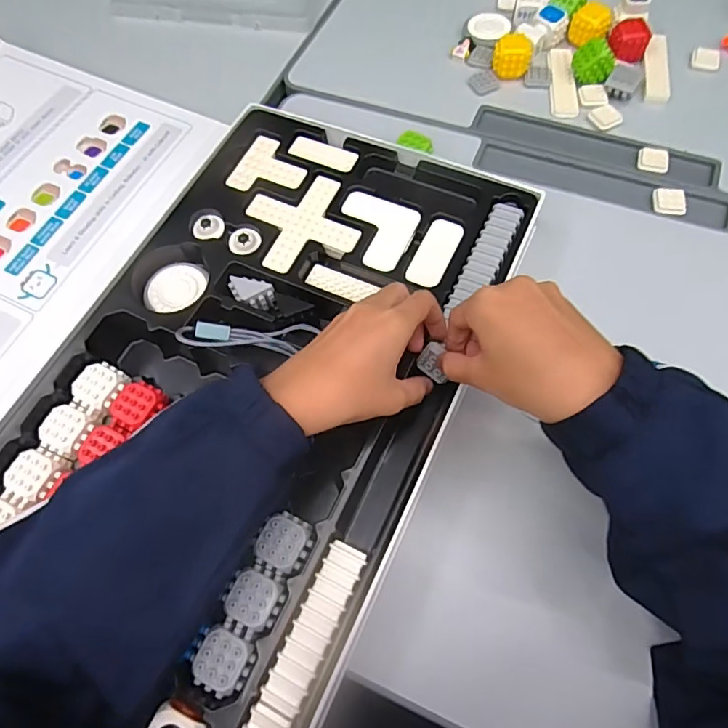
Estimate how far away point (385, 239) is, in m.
0.429
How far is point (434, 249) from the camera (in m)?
0.416
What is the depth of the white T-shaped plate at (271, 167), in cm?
46.5
